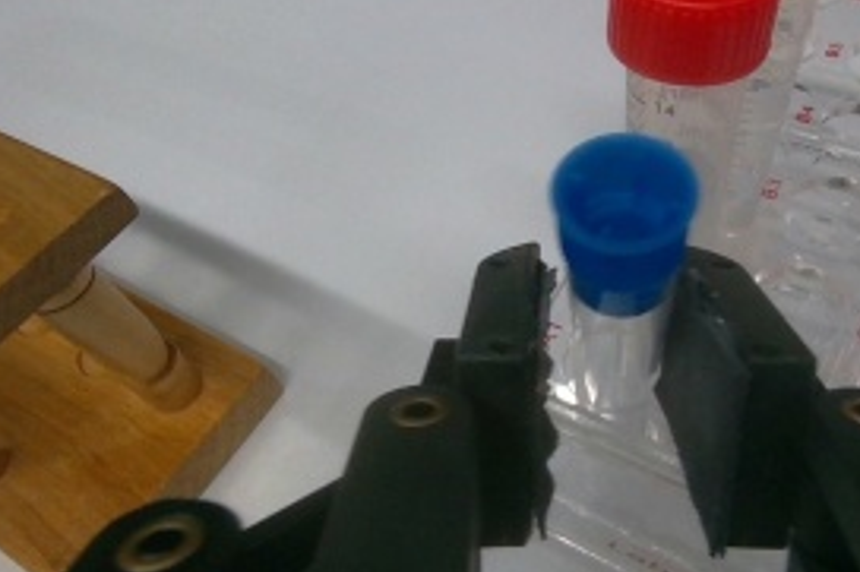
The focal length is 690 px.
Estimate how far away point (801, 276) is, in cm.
11.6
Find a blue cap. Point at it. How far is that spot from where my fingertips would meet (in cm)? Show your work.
Where the fingertips would meet: at (590, 308), depth ≈ 11.2 cm
Blue cap: at (624, 181), depth ≈ 7.2 cm
Forward = object depth - fingertip depth = 7.2 - 11.2 = -4.0 cm
Right of the fingertips ≈ 0.0 cm
Down from the fingertips ≈ -1.6 cm
Distance = sqrt(forward^2 + right^2 + down^2) = sqrt((-4.0)^2 + 0.0^2 + (-1.6)^2) = 4.3 cm
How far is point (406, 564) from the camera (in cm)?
5.1
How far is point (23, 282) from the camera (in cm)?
12.2
